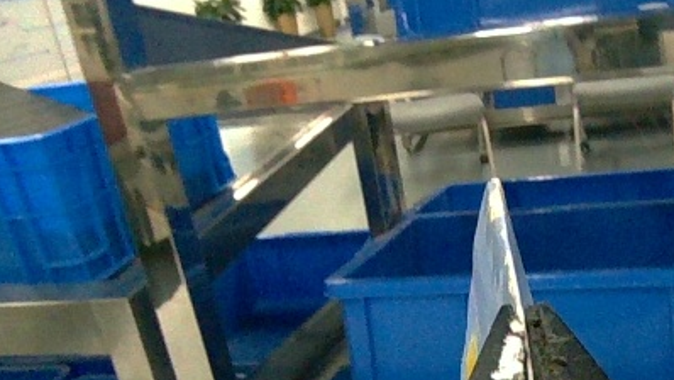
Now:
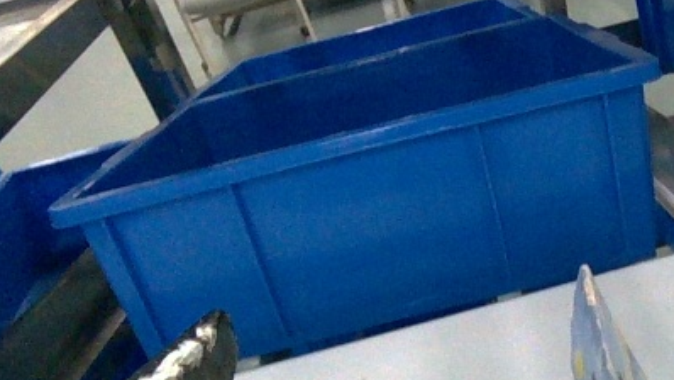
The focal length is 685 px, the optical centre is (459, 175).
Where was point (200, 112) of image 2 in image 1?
[423, 226]
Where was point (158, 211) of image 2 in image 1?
[403, 302]
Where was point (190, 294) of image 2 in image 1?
[408, 375]
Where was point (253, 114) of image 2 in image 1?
[462, 235]
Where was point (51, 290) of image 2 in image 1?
[283, 346]
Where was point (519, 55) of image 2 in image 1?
out of view
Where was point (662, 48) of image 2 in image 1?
out of view
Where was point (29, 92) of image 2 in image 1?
[298, 184]
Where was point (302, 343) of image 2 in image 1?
out of view
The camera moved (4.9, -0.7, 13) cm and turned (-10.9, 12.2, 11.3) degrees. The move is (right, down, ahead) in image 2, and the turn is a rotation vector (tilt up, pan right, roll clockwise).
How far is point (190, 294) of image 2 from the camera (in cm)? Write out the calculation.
Match in image 1: (408, 375)
Lens distortion: small
Corrected for the turn = (408, 375) rotated by (10.9, -12.2, -11.3) degrees = (290, 264)
Parallax in x = 290 - 190 = 100 px
Pixels from centre = 290 - 459 = -169 px
Depth = (focal length * move right - pixels from centre * move ahead) / parallax = (685 * 4.9 - (-169) * 13) / 100 = (3356.5 - (-2197)) / 100 = 5553.5 / 100 = 55.5 cm
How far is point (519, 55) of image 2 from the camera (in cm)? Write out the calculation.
Match in image 1: out of view, so can't triangulate
Depth: about 83.3 cm
